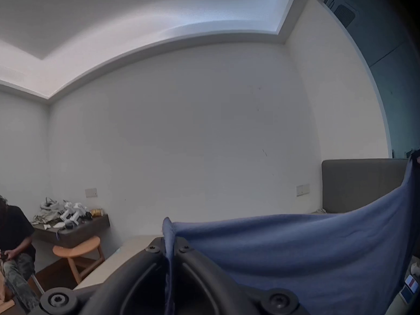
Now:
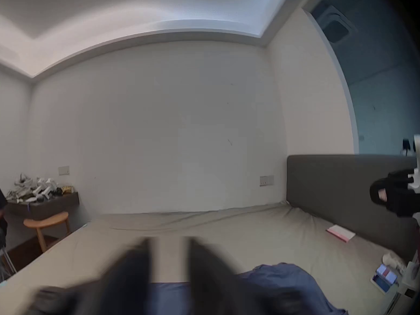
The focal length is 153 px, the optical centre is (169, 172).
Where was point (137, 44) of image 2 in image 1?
[153, 55]
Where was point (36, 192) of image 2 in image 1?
[64, 217]
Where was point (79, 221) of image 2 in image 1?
[111, 245]
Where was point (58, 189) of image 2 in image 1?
[87, 214]
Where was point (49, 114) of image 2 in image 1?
[69, 135]
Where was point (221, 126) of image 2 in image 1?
[254, 136]
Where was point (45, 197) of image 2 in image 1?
[74, 223]
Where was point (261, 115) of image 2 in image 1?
[292, 119]
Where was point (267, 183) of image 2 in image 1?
[303, 193]
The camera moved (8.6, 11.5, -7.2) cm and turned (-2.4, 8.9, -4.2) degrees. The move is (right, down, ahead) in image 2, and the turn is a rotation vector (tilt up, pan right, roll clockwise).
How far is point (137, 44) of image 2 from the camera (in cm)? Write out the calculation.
In image 1: (153, 55)
Lens distortion: too large to triangulate
Depth by eye: about 130.5 cm
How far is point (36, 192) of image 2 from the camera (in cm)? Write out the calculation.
In image 1: (64, 217)
Lens distortion: too large to triangulate
Depth by eye: about 116.5 cm
